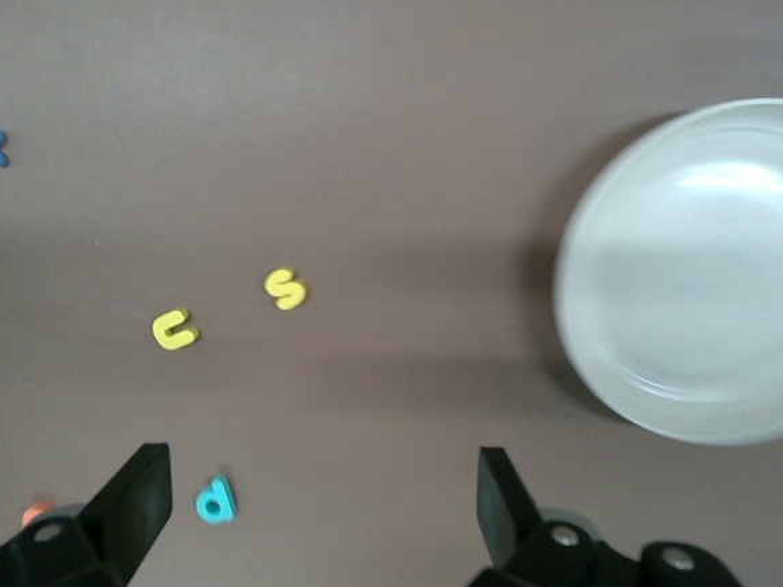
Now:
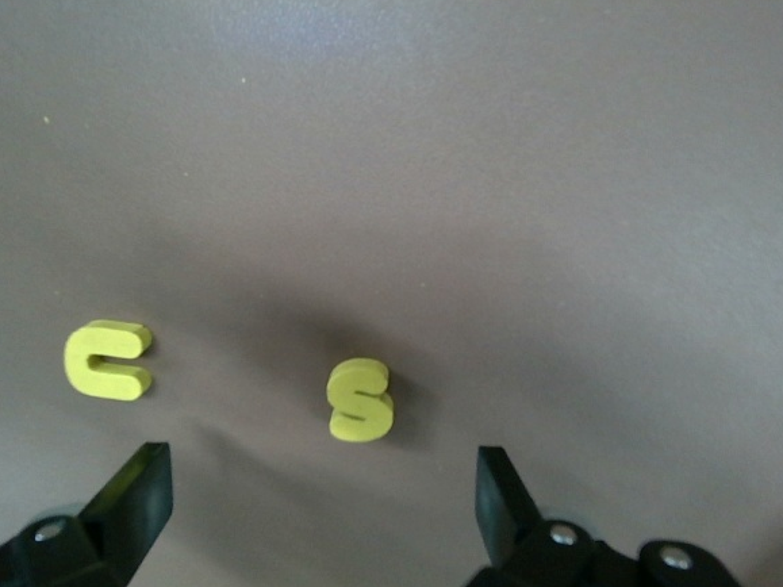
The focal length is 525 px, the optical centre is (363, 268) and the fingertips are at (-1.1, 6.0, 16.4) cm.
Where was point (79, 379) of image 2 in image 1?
[163, 342]
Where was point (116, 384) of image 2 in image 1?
[182, 338]
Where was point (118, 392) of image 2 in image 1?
[184, 341]
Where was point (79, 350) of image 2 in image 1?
[159, 329]
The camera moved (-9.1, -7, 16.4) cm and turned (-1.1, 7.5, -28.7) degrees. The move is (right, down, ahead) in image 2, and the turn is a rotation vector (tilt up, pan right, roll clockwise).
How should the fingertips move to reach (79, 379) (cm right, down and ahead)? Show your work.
Same point in image 1: (163, 342)
Lens distortion: small
Without the rotation = (163, 342) rotated by (1.1, -7.5, 28.7) degrees = (73, 207)
Shift in y = 207 - 379 = -172 px
Pixels from centre = 207 - 268 = -61 px
Depth = (focal length × move down - pixels from centre × move ahead) / shift = (525 × (-7) - (-61) × 16.4) / (-172) = (-3675 - (-1000.4)) / (-172) = -2674.6 / (-172) = 15.5 cm
Right of the camera = (x - centre x) × depth / focal length = (79 - 363) × 15.5 / 525 = -8.4 cm
Down from the camera = (y - centre y) × depth / focal length = (379 - 268) × 15.5 / 525 = 3.3 cm
From the fingertips = (right, down, depth) - fingertips = (-8.4, 3.3, 15.5) - (-1.1, 6.0, 16.4) = (-7.3, -2.7, -0.9) cm
Is that point where the fingertips would close? no
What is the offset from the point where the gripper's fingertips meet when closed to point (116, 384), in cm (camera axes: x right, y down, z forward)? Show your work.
Same point in image 1: (182, 338)
Lens distortion: small
Without the rotation = (182, 338) rotated by (1.1, -7.5, 28.7) degrees = (94, 213)
Shift in y = 213 - 384 = -171 px
Pixels from centre = 213 - 268 = -55 px
Depth = (focal length × move down - pixels from centre × move ahead) / shift = (525 × (-7) - (-55) × 16.4) / (-171) = (-3675 - (-902)) / (-171) = -2773 / (-171) = 16.2 cm
Right of the camera = (x - centre x) × depth / focal length = (116 - 363) × 16.2 / 525 = -7.6 cm
Down from the camera = (y - centre y) × depth / focal length = (384 - 268) × 16.2 / 525 = 3.6 cm
From the fingertips = (right, down, depth) - fingertips = (-7.6, 3.6, 16.2) - (-1.1, 6.0, 16.4) = (-6.5, -2.4, -0.2) cm
Is that point where the fingertips would close? no
